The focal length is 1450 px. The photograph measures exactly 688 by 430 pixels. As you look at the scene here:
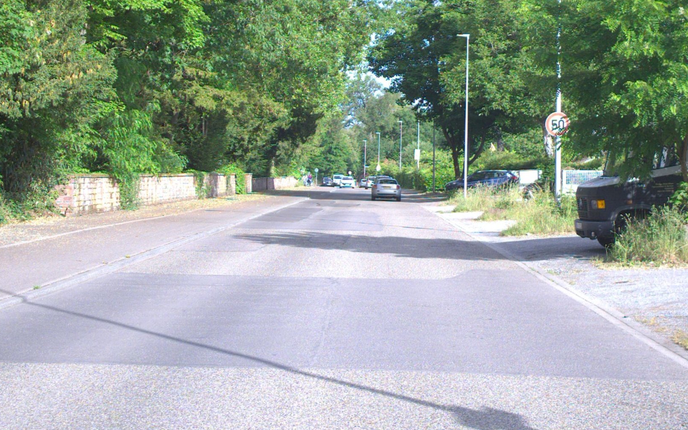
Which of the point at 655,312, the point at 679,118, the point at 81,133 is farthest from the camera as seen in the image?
the point at 81,133

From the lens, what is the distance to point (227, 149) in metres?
78.3

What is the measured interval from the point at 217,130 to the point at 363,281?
59701 mm

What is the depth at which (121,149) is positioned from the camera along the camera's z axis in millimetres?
50989

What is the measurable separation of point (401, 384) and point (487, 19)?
66.9 m

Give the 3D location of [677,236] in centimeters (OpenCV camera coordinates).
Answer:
(524, 33, 2280)

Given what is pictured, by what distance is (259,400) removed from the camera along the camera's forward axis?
9390mm

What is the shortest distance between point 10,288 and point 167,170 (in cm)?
3986

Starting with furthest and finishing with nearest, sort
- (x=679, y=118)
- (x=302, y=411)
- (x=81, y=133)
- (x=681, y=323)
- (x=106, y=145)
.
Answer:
(x=106, y=145)
(x=81, y=133)
(x=679, y=118)
(x=681, y=323)
(x=302, y=411)

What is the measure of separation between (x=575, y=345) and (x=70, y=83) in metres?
16.6

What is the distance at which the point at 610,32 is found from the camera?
22739 mm

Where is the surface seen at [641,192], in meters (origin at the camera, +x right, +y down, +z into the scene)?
(5.20, -0.39, 25.35)

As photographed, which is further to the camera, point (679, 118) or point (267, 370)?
point (679, 118)

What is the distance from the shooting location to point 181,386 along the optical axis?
986 centimetres

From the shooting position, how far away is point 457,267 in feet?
72.7

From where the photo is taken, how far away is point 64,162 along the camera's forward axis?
3904 centimetres

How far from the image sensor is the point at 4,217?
3070cm

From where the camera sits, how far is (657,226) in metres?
23.8

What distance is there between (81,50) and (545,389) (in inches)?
822

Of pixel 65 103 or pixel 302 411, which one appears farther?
pixel 65 103

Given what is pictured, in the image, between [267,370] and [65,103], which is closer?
[267,370]

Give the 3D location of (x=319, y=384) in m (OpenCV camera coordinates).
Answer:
(-0.17, 1.17, 10.06)

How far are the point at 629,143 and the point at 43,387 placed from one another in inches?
617
